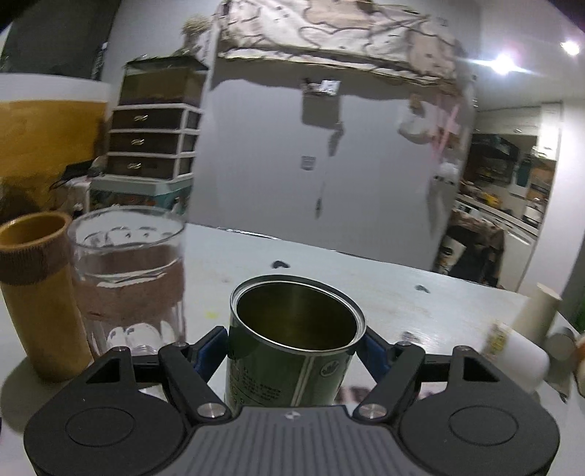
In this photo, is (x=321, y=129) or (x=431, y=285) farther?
(x=321, y=129)

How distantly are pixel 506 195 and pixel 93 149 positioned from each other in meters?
3.484

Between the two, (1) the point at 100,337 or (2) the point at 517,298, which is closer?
(1) the point at 100,337

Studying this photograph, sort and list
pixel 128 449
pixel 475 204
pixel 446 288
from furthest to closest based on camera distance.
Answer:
pixel 475 204
pixel 446 288
pixel 128 449

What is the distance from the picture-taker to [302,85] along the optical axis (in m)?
0.861

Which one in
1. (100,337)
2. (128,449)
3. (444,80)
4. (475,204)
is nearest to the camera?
(128,449)

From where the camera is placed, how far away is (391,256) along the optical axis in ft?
3.701

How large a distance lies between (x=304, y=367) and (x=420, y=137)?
3.631 ft

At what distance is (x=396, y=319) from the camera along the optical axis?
1.111 ft

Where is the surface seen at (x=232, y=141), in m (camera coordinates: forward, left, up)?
(0.988, 0.237, 0.500)

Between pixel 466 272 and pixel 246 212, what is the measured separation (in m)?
1.073

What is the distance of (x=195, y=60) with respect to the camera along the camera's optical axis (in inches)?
28.43

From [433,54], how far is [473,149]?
2480mm

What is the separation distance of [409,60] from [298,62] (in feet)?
1.434

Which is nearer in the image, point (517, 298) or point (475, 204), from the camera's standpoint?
point (517, 298)

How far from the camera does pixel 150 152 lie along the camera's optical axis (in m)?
0.808

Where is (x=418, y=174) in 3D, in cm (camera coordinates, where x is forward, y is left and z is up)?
(97.7, -51.5, 37.8)

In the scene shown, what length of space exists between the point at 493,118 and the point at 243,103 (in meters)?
2.601

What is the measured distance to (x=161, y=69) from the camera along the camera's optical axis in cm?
71.3

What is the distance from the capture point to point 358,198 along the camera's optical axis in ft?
3.439

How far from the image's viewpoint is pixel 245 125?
95.8 centimetres

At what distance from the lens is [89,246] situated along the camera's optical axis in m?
0.119

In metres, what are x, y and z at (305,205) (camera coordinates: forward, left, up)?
(1.080, -0.053, 0.248)
